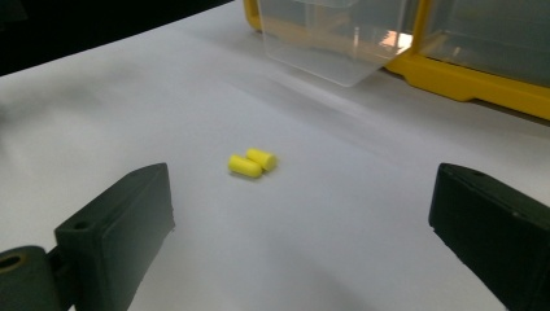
1. I'm trying to tell which is farther from the camera, the spot at x=548, y=217 or the spot at x=222, y=170.
the spot at x=222, y=170
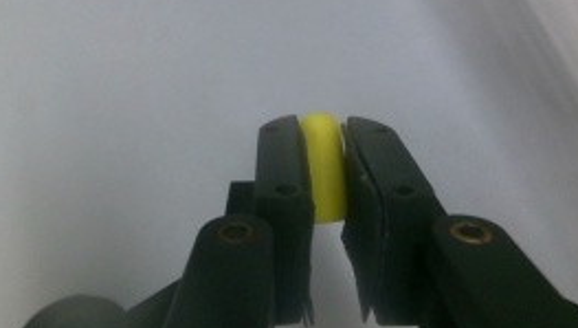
2. I'm trying to tell which is farther from the camera, the spot at x=445, y=95 or the spot at x=284, y=208.
the spot at x=445, y=95
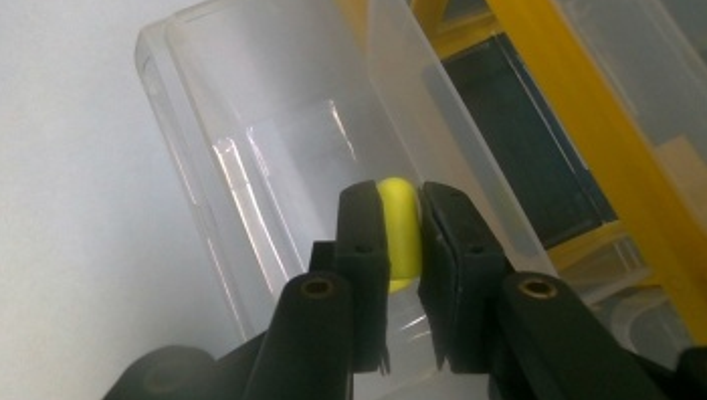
3. I'm trying to tell which is farther from the camera, the spot at x=501, y=9 or the spot at x=225, y=338.
the spot at x=225, y=338
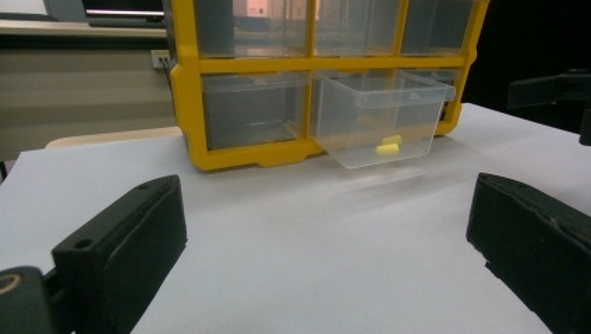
4. I'm trying to tell which is farther from the camera, the spot at x=155, y=238 or the spot at x=528, y=145.
the spot at x=528, y=145
